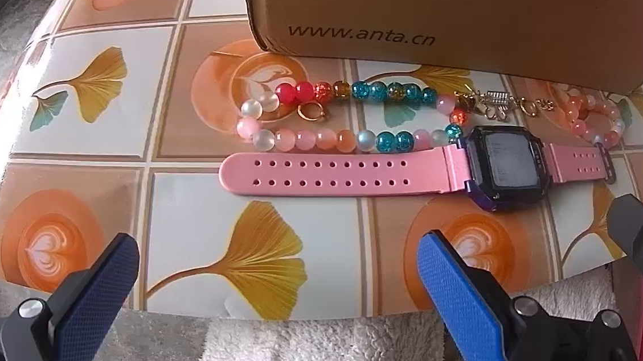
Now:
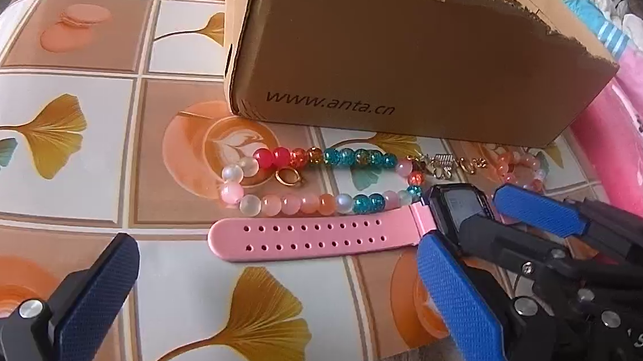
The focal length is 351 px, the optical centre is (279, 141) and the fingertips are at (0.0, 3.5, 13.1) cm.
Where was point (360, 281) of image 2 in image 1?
[372, 226]
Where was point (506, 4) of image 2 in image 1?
out of view
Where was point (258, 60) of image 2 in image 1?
out of view
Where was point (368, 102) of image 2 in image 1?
[402, 32]
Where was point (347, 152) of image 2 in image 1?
[378, 85]
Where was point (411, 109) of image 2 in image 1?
[454, 39]
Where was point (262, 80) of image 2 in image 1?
[277, 15]
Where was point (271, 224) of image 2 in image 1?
[284, 159]
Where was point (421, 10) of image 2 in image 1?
out of view
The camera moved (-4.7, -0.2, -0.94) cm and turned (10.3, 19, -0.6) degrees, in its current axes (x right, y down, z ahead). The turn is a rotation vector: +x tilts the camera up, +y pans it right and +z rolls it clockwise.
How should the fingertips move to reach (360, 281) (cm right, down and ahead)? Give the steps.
Same point in image 1: (372, 226)
Lens distortion: small
With the camera's turn undone = (372, 226) rotated by (-10.3, -19, 0.6) degrees = (254, 294)
Shift in x = 254 - 360 = -106 px
Pixels from centre = 254 - 279 = -25 px
Depth = (focal length * move right - pixels from centre * move ahead) / shift = (351 * (-4.7) - (-25) * (-0.94)) / (-106) = (-1649.7 - 23.5) / (-106) = -1673.2 / (-106) = 15.8 cm
Right of the camera ≈ 4.0 cm
Down from the camera ≈ 6.8 cm
Offset = (right, down, depth) - fingertips = (4.0, 6.8, 15.8) - (0.0, 3.5, 13.1) = (4.0, 3.3, 2.7) cm
Would closing now pinch that exact spot? no
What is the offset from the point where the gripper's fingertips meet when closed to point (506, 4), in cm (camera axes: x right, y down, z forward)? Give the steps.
Same point in image 1: out of view, so can't triangulate
Depth ≈ 14.1 cm
Right of the camera ≈ 11.6 cm
Down from the camera ≈ -7.0 cm
Offset = (right, down, depth) - fingertips = (11.6, -7.0, 14.1) - (0.0, 3.5, 13.1) = (11.6, -10.5, 1.0) cm
Would closing now pinch that exact spot? no
